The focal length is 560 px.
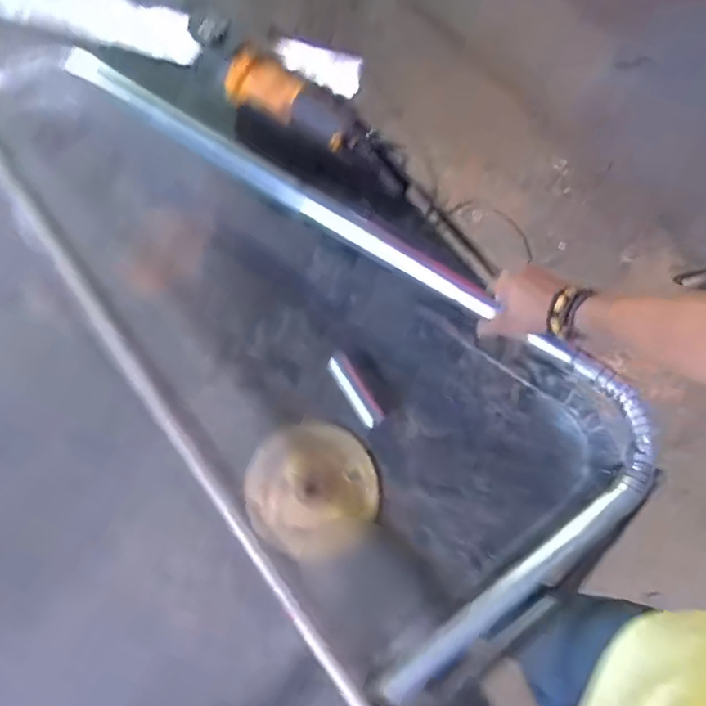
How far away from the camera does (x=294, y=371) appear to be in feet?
2.652

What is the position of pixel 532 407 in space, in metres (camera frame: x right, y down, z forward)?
(0.258, 0.080, 0.797)

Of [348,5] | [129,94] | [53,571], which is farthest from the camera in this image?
[348,5]

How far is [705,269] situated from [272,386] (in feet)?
4.420

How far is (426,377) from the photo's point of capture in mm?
796

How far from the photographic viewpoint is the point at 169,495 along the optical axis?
0.737 metres

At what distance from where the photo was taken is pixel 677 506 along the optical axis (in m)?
1.286

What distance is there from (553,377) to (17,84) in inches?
35.62

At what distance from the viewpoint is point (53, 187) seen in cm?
88.7

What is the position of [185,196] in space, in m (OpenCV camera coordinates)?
(-0.269, -0.248, 0.914)

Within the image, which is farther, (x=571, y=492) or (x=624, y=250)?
(x=624, y=250)

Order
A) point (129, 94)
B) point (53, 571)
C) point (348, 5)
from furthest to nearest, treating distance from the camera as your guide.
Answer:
point (348, 5)
point (129, 94)
point (53, 571)

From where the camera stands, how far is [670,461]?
129.3 centimetres

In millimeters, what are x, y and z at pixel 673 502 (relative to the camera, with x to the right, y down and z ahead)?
(754, 354, 1288)

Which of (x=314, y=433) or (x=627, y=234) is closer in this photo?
(x=314, y=433)

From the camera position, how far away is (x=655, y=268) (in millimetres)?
1550

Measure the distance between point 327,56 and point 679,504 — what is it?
47.58 inches

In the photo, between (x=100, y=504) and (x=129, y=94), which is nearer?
(x=100, y=504)

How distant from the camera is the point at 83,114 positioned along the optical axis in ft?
2.915

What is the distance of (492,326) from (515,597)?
0.315 m

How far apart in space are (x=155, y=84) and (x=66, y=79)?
0.453ft

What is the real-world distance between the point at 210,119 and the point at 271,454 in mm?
551

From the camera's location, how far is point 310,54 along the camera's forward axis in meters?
0.900
